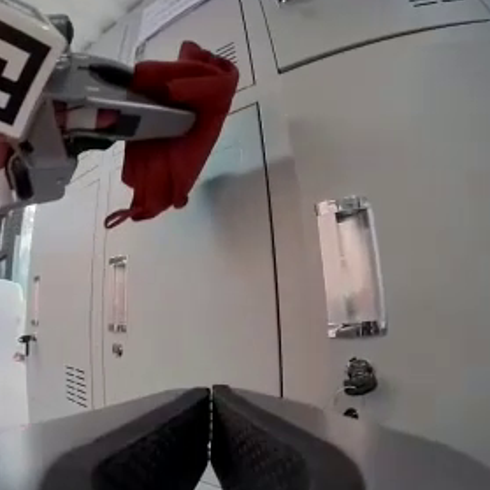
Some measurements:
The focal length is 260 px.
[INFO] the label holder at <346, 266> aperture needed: 4.1 cm
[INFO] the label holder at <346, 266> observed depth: 18.7 cm
